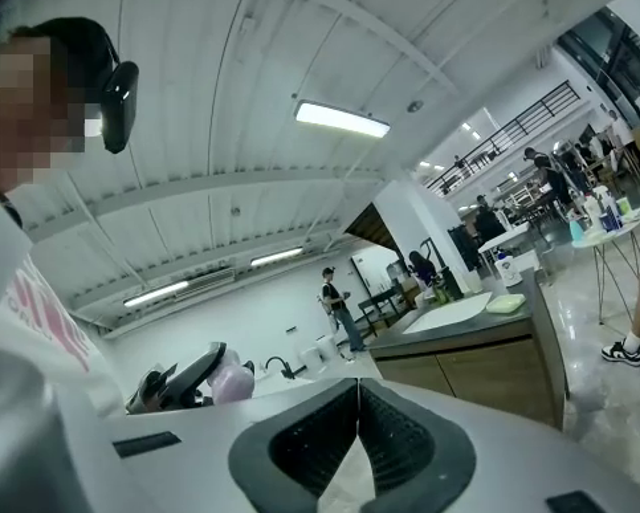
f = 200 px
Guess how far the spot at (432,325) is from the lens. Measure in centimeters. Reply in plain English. From the lens, the spot at (432,325) is about 73.8 cm away.
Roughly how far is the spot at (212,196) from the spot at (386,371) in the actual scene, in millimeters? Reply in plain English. Taking depth into account, the spot at (212,196) and the spot at (386,371) are 2685 mm apart.
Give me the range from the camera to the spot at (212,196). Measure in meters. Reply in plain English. The spot at (212,196) appears at a camera distance of 2.452 m.
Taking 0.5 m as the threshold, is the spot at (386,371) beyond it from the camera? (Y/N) Y
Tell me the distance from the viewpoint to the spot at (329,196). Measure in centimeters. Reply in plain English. Seen from the camera, the spot at (329,196) lies at a depth of 369.1 cm.
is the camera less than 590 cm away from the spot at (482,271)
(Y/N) Y
